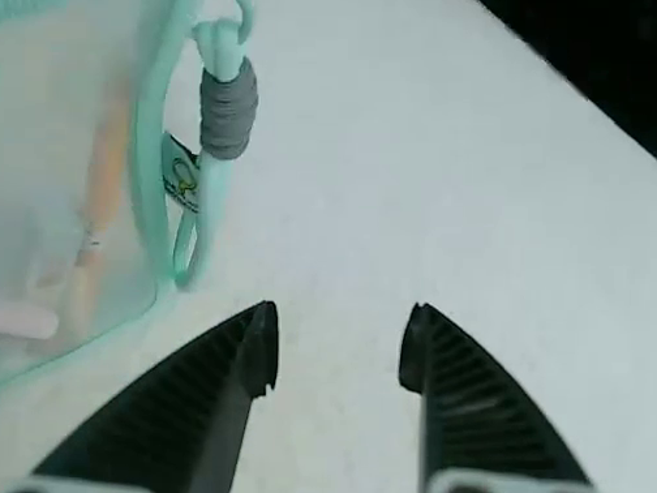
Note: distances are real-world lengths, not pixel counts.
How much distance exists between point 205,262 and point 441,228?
0.136m

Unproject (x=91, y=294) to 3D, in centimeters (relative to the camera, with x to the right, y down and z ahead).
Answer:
(-10.6, 2.1, 26.0)

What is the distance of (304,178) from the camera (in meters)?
0.327

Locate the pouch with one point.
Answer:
(24, 136)

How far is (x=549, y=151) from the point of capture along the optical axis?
381 mm

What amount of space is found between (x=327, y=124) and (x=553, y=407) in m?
0.198

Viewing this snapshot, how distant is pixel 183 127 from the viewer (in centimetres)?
31.6

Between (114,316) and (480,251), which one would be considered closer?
(114,316)

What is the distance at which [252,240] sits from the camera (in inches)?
12.03

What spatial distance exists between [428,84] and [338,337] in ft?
0.580

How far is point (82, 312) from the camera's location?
0.262 metres

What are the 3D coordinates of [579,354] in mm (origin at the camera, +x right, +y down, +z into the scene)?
(139, 60, 335)

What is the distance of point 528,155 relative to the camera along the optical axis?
1.233ft

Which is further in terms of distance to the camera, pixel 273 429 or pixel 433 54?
pixel 433 54

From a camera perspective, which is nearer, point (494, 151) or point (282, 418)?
point (282, 418)

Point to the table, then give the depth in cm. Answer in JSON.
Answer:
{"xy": [439, 149], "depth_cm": 36.0}

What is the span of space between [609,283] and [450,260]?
0.335 ft

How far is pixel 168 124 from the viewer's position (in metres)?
0.315

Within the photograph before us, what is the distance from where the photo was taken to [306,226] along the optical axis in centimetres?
31.7
